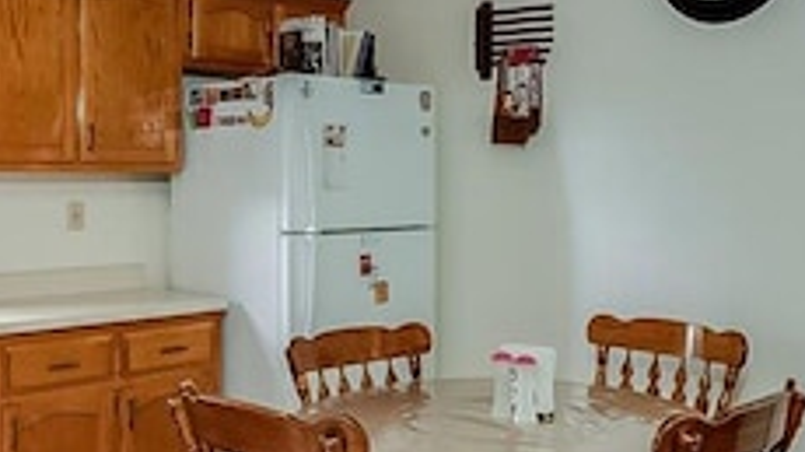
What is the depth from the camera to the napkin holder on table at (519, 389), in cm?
250.6
